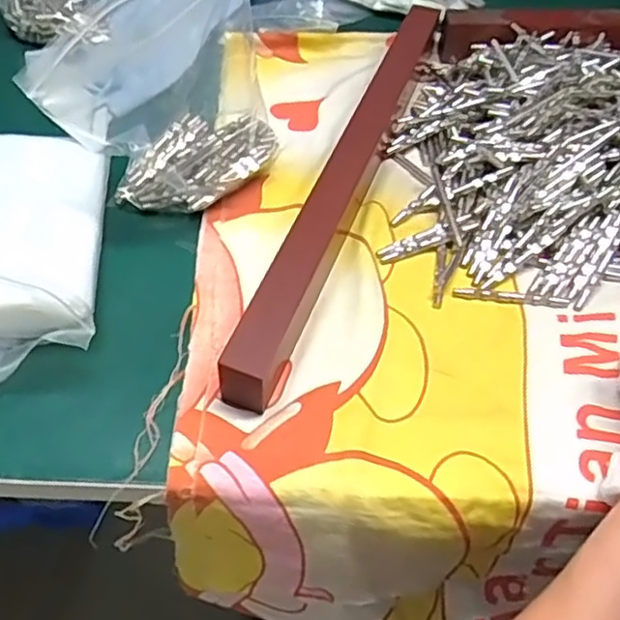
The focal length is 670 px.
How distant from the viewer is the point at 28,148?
44.4 centimetres

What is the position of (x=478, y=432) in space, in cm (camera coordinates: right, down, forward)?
(8.7, 6.4, 36.5)

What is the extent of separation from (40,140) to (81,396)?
0.622 ft

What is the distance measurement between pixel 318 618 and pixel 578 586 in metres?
0.169

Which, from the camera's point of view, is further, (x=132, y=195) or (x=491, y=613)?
(x=132, y=195)

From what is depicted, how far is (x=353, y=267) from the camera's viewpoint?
42.6 cm

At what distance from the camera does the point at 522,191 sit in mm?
446

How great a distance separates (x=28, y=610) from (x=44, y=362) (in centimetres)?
79.4

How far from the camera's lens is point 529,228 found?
44.0 centimetres

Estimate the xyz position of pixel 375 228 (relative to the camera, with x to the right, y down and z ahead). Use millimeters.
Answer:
(43, -54, 450)

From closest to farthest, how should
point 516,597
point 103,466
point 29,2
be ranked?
point 103,466, point 516,597, point 29,2

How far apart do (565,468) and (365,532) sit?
10.6 cm

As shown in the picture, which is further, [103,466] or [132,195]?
[132,195]

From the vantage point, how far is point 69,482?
340 millimetres

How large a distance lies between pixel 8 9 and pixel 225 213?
32.0cm

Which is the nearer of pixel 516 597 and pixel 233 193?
pixel 516 597

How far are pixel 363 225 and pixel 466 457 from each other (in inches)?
6.67

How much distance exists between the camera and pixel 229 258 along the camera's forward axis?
433mm

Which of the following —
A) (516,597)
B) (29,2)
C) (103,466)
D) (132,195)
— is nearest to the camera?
(103,466)

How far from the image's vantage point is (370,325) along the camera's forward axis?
39.7 cm

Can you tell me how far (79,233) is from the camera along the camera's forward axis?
40.9 centimetres

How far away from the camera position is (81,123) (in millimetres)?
506

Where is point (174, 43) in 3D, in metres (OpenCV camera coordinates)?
(-0.106, -0.208, 0.507)
